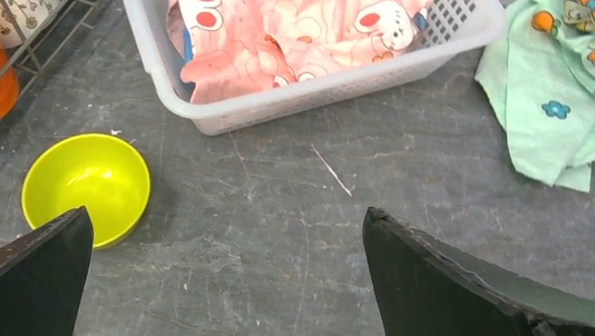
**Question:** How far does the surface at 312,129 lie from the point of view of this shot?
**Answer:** 529 mm from the camera.

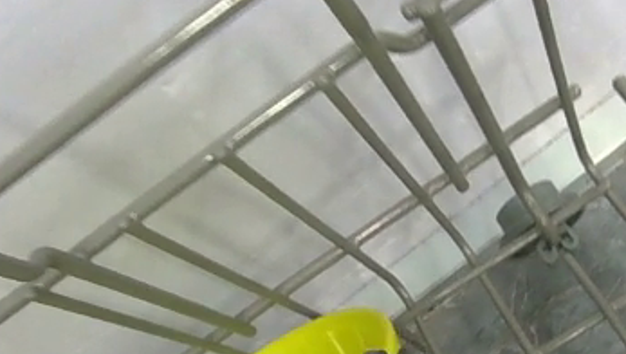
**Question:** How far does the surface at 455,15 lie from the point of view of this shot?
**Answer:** 192 mm from the camera.

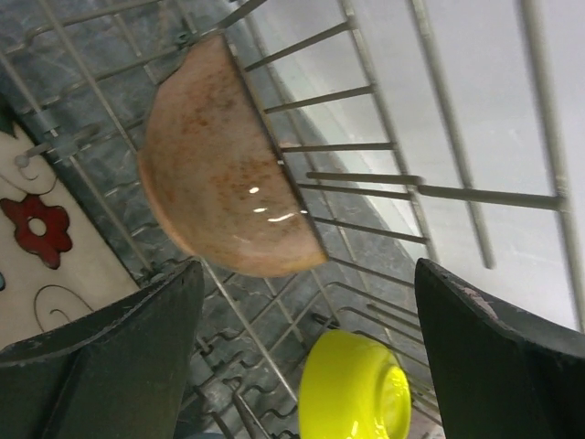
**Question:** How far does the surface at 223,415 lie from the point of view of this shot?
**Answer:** 287 mm from the camera.

